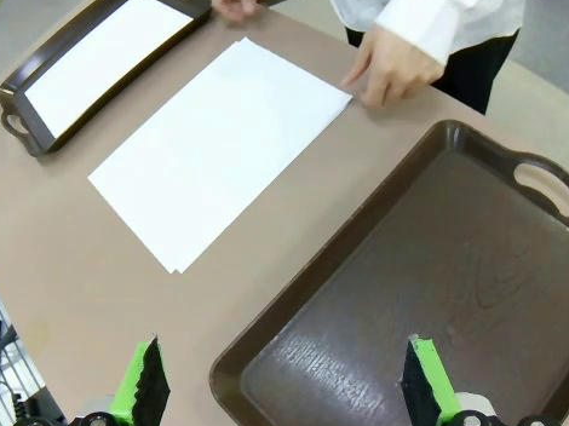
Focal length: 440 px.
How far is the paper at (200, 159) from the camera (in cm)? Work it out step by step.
Physical span ≈ 30.8 cm
Endpoints: (131, 229), (295, 65)
Span in the image = √((295 − 131)² + (229 − 65)²) = 232 px
Distance = focal length × physical span ÷ span in the image = 440 × 30.8 ÷ 232 = 58.4 cm
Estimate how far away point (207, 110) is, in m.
0.574
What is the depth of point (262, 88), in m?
0.570
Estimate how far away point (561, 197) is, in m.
0.409
